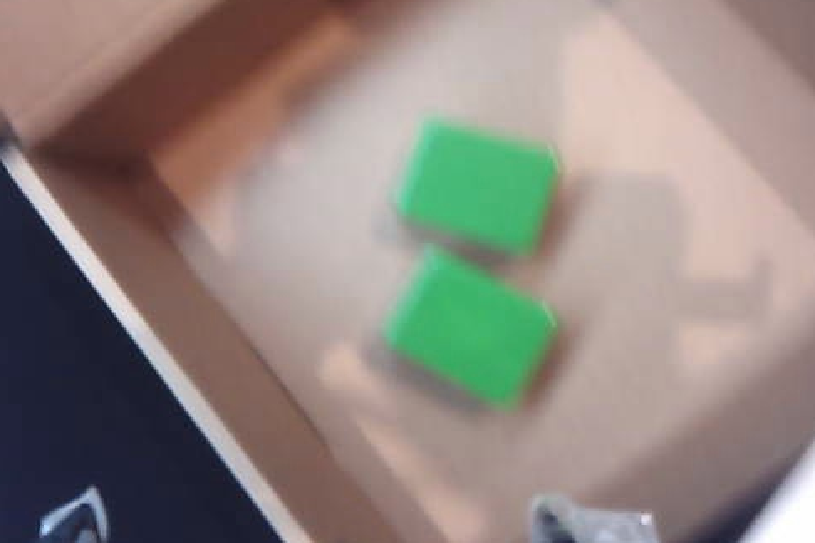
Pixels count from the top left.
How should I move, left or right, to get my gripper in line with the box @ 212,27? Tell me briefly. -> Confirmed: left.
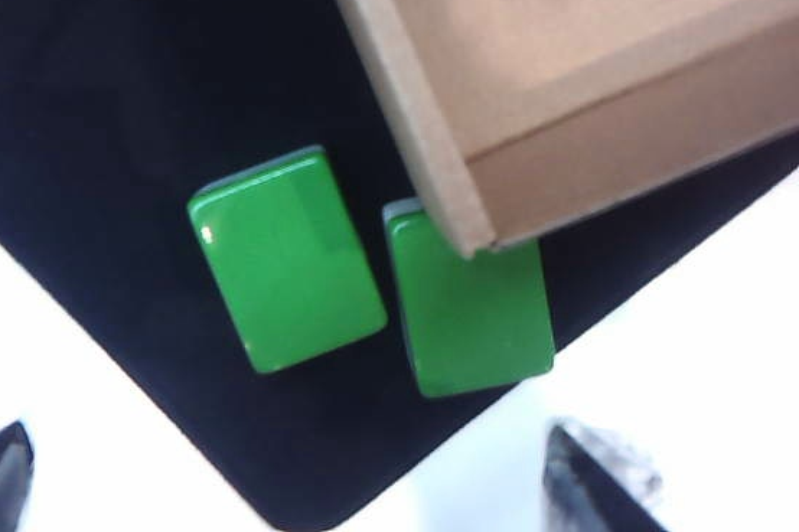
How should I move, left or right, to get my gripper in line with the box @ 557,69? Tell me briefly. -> Confirmed: right.
